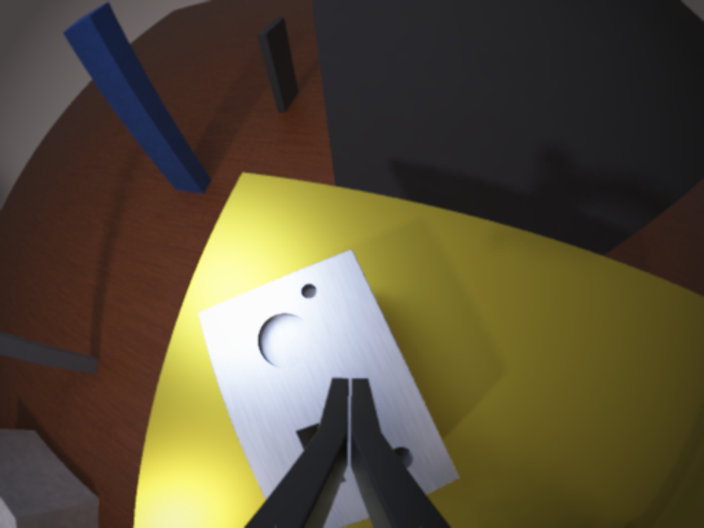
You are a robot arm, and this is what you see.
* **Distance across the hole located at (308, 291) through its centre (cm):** 1.1
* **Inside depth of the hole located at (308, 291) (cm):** 1.1
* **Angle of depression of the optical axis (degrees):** 68
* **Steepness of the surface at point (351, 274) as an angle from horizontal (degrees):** 0
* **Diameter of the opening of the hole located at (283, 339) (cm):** 3.4
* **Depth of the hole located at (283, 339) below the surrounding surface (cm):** 0.9
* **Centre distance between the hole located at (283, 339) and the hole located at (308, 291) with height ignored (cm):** 3.4
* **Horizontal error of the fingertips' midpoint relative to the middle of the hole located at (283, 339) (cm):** 5.1
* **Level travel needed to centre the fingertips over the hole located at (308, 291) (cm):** 6.5
